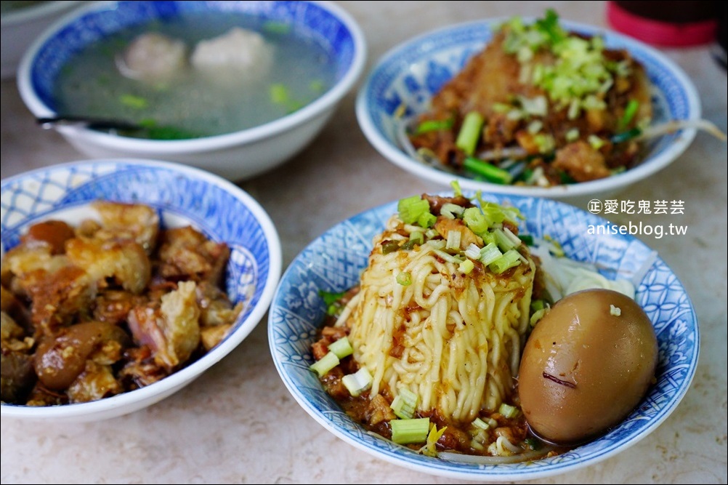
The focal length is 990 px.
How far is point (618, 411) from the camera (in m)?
0.333
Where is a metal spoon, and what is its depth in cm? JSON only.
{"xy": [114, 126], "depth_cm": 48.1}
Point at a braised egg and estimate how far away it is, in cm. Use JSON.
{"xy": [587, 366], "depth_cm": 32.9}
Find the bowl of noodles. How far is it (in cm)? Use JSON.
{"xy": [449, 344], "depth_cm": 34.4}
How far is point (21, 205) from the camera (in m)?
0.442
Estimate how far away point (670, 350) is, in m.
0.353
